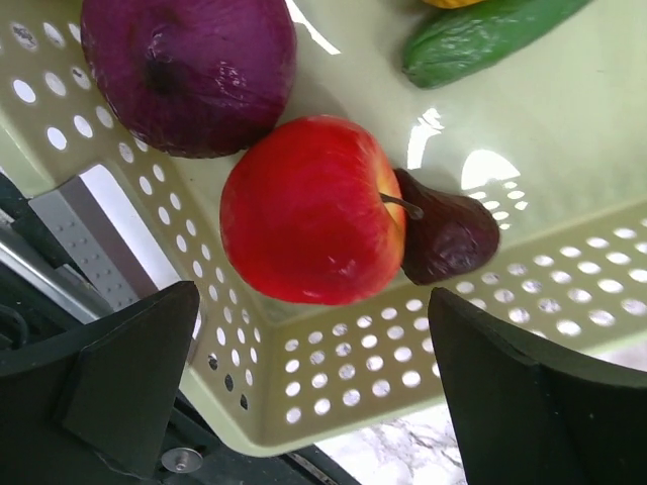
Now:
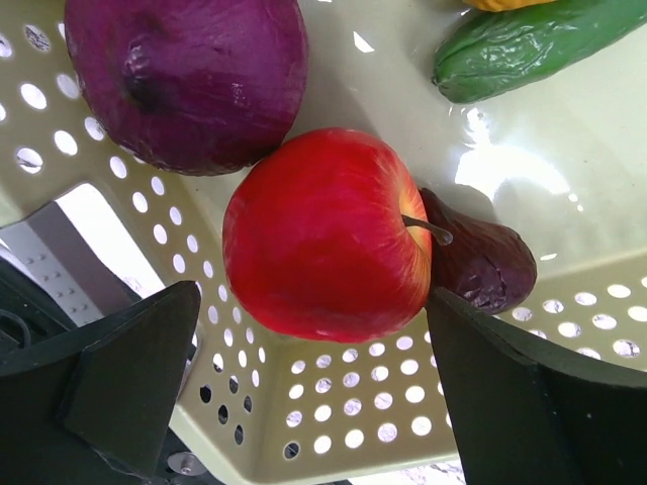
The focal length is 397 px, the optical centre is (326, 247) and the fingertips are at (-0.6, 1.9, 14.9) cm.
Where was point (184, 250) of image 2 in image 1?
[184, 232]
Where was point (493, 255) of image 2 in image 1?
[463, 219]
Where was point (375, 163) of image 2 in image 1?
[357, 144]
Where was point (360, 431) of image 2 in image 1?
[356, 391]
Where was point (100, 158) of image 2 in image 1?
[111, 143]
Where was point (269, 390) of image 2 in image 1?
[267, 367]
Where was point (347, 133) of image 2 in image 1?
[331, 119]
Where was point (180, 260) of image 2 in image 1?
[182, 240]
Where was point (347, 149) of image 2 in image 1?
[332, 131]
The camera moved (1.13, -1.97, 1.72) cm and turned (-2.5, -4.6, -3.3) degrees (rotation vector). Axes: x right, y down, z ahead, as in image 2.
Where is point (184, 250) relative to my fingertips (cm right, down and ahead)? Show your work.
Match in image 1: (184, 232)
Lens distortion: small
With the camera's turn undone = (184, 232) rotated by (2.5, 4.6, 3.3) degrees = (220, 208)
Disparity in y = 208 - 250 = -42 px
Pixels from centre = 208 - 247 = -39 px
Depth = (focal length * move down - pixels from centre * move ahead) / disparity = (397 * (-1.97) - (-39) * 1.72) / (-42) = (-782.09 - (-67.08)) / (-42) = -715.01 / (-42) = 17.0 cm
Right of the camera = (x - centre x) * depth / focal length = (184 - 326) * 17.0 / 397 = -6.1 cm
Down from the camera = (y - centre y) * depth / focal length = (250 - 247) * 17.0 / 397 = 0.1 cm
Offset = (right, down, depth) - fingertips = (-6.1, 0.1, 17.0) - (-0.6, 1.9, 14.9) = (-5.5, -1.8, 2.1) cm
Between the fingers? no
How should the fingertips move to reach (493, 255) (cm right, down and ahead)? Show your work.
Match in image 1: (463, 219)
Lens distortion: small
With the camera's turn undone = (463, 219) rotated by (2.5, 4.6, 3.3) degrees = (502, 210)
Disparity in y = 210 - 255 = -45 px
Pixels from centre = 210 - 247 = -37 px
Depth = (focal length * move down - pixels from centre * move ahead) / disparity = (397 * (-1.97) - (-37) * 1.72) / (-45) = (-782.09 - (-63.64)) / (-45) = -718.45 / (-45) = 16.0 cm
Right of the camera = (x - centre x) * depth / focal length = (493 - 326) * 16.0 / 397 = 6.7 cm
Down from the camera = (y - centre y) * depth / focal length = (255 - 247) * 16.0 / 397 = 0.3 cm
Offset = (right, down, depth) - fingertips = (6.7, 0.3, 16.0) - (-0.6, 1.9, 14.9) = (7.3, -1.6, 1.1) cm
Between the fingers? no
